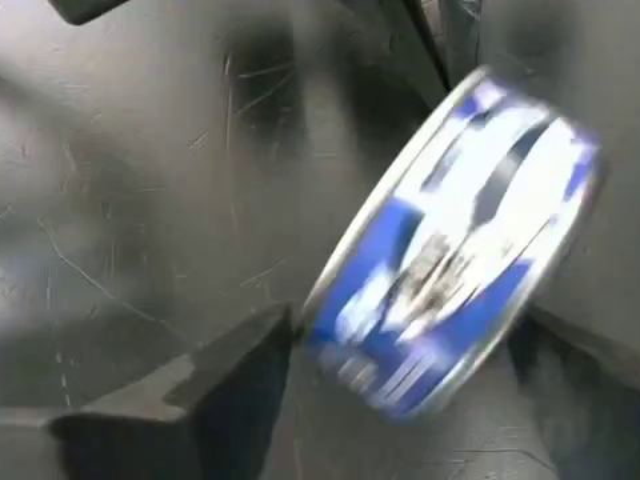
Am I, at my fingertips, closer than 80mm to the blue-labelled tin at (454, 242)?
yes
